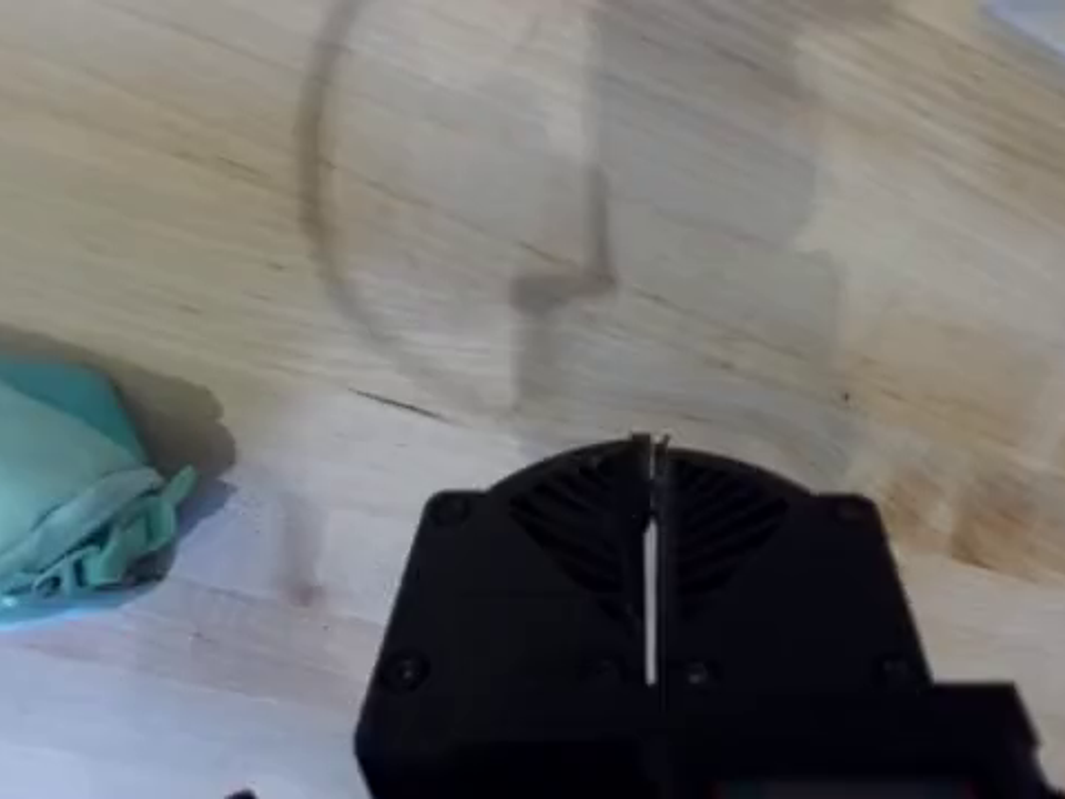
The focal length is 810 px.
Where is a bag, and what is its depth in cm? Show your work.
Location: (47, 500)
Edge pixels: (58, 365), (58, 611)
Apparent size = 611 - 365 = 246 px
Actual size ≈ 7.4 cm
Depth = focal length × actual size / apparent size = 810 × 7.4 / 246 = 24.4 cm
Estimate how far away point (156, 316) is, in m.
0.252
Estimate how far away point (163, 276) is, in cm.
24.7
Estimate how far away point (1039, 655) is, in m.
0.349
